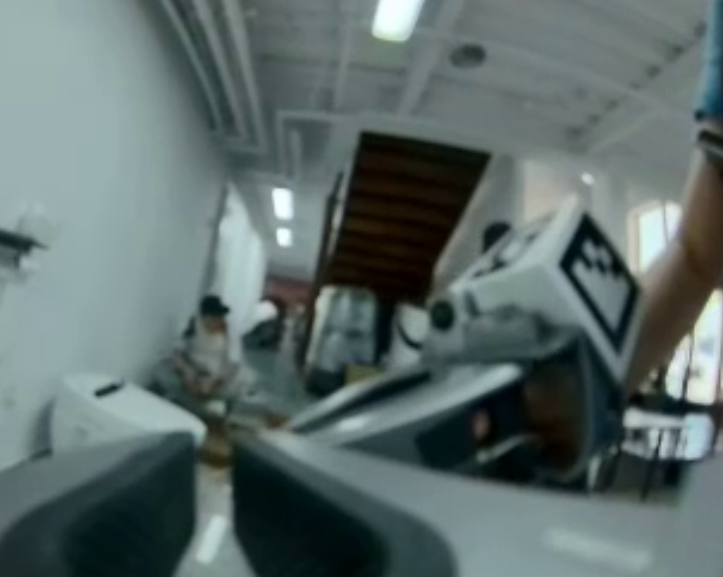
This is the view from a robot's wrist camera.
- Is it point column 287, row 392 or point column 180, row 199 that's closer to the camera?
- Point column 180, row 199.
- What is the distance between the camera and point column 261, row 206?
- 4.90 m.
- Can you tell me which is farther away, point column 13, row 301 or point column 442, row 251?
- Point column 442, row 251.
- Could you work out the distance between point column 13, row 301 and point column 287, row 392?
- 2.56 m.
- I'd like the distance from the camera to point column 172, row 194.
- 2.35 m.
